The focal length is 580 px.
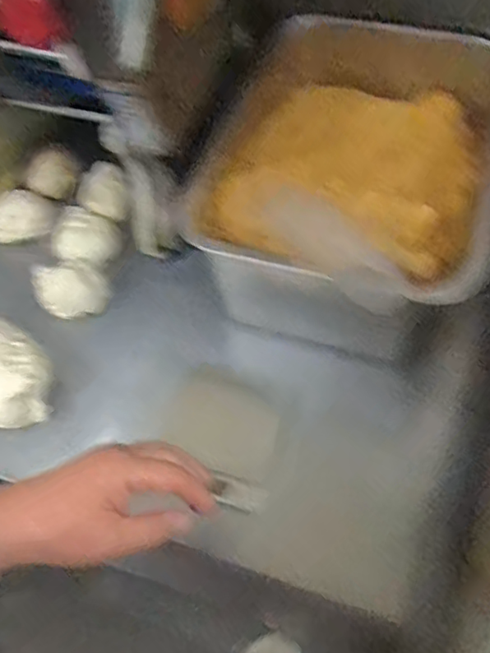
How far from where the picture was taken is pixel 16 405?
55.7cm

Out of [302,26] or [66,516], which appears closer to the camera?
[66,516]

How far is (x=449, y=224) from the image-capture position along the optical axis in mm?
526

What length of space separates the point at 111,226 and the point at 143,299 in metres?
0.10

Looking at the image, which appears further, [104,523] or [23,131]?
[23,131]

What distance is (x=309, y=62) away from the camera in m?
0.68

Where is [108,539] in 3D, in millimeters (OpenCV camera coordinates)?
(-82, 128, 345)

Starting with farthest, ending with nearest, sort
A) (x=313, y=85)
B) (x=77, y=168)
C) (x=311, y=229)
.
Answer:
(x=77, y=168) > (x=313, y=85) > (x=311, y=229)

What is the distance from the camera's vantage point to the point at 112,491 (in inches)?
13.58

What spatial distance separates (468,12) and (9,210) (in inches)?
24.02

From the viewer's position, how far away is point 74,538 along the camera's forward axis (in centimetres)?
33.6

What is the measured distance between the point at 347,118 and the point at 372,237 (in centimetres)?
21.6

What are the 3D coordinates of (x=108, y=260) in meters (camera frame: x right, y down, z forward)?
(-0.157, -0.075, 0.679)

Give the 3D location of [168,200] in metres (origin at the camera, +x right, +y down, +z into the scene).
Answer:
(-0.076, -0.124, 0.589)

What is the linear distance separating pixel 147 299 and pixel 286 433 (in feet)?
0.70

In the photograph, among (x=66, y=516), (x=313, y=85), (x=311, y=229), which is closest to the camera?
(x=66, y=516)

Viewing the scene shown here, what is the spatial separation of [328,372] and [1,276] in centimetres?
39.8

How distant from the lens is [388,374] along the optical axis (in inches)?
22.90

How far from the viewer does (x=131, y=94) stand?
0.50 metres

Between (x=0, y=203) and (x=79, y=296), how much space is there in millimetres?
171

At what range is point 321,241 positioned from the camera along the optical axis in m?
0.52

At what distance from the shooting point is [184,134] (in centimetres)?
59.2

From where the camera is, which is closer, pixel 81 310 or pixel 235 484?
pixel 235 484
